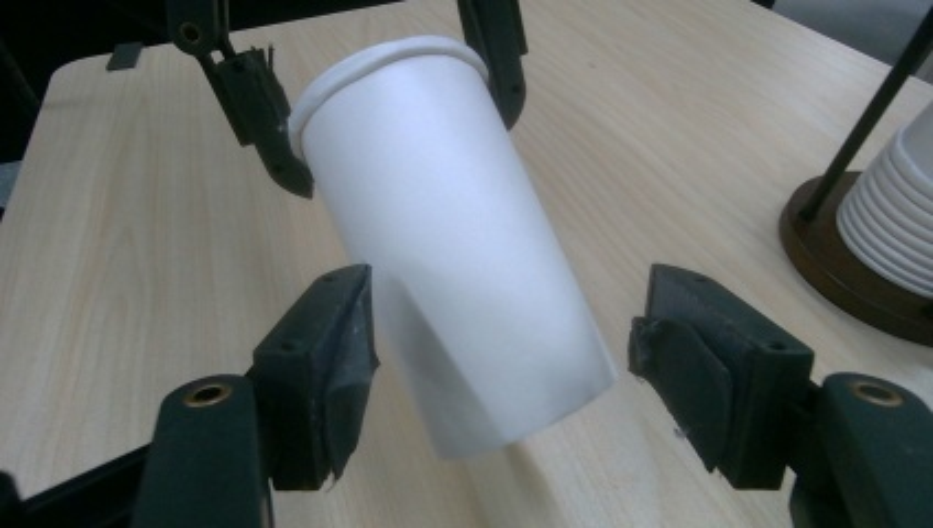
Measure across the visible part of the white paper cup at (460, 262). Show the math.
Real size: about 9.1 cm
Endpoints: (363, 50), (536, 428)
Apparent size = sqrt((536 - 363)^2 + (428 - 50)^2) = 416 px
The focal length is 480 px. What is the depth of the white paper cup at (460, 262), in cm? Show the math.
Distance from the camera = focal length * real size / apparent size = 480 * 9.1 / 416 = 10.5 cm
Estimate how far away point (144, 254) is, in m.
0.248
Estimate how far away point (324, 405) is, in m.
0.067
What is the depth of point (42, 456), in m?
0.181
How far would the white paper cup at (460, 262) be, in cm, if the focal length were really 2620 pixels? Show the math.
Distance from the camera = focal length * real size / apparent size = 2620 * 9.1 / 416 = 57.3 cm
